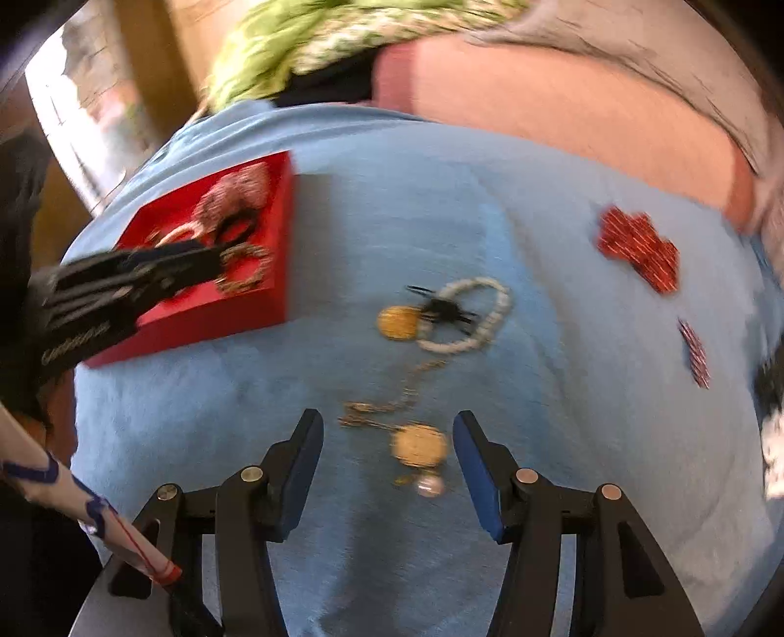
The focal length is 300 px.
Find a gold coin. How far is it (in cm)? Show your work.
Position in the image: (396, 323)
Edges: (377, 323), (418, 323)
Apparent size = 418 - 377 = 41 px
Physical size: about 2.6 cm
Distance from the camera = focal length * physical size / apparent size = 300 * 2.6 / 41 = 19.0 cm
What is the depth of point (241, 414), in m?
0.164
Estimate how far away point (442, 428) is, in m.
0.152
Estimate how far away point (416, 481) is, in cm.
13.7
